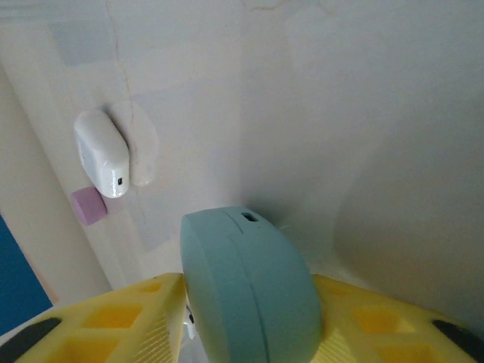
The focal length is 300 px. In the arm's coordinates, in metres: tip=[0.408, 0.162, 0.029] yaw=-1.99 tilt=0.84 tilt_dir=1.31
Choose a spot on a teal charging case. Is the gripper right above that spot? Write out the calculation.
Teal charging case: at (249, 283)
Spot straight below the gripper: (244, 287)
Offset right in the image ~ 0.014 m
Offset up in the image ~ 0.025 m
Image right, in the arm's axes = (cos(yaw), sin(yaw)) = (cos(-1.99), sin(-1.99)) = (-0.407, -0.913)
Image up, in the arm's axes = (-sin(yaw), cos(yaw)) = (0.913, -0.407)
Move = offset right * image right + offset up * image up = 0.014 * (-0.407, -0.913) + 0.025 * (0.913, -0.407) = (0.017, -0.023) m
Target = tip + move = (0.408, 0.162) + (0.017, -0.023) = (0.425, 0.139) m
Length of the move = sqrt(0.017**2 + (-0.023)**2) = 0.029 m
Lined up (within 0.02 m)? 0.029 >= 0.02, so no
